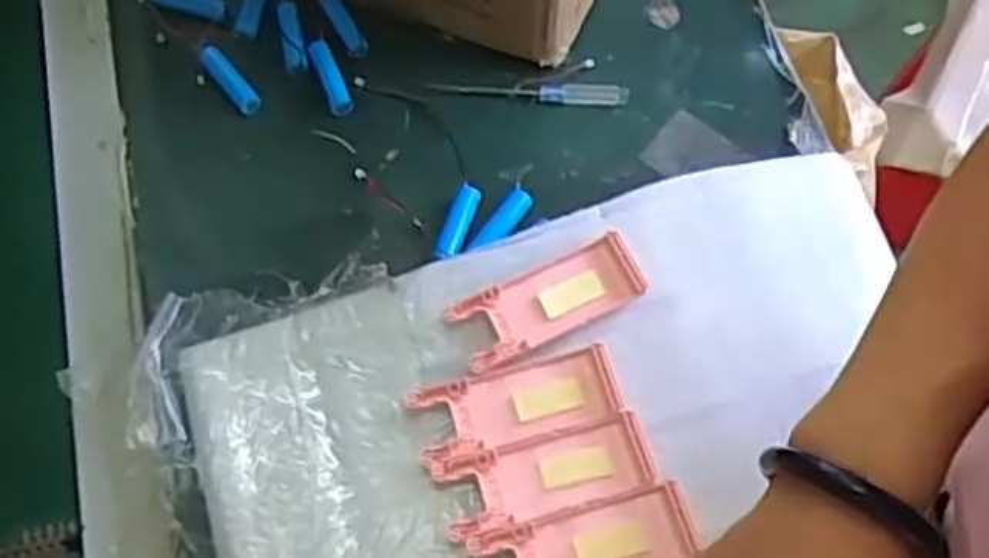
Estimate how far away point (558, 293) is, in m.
0.492
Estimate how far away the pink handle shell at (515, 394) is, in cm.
47.8
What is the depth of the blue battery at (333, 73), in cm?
57.4
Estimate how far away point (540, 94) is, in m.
0.572
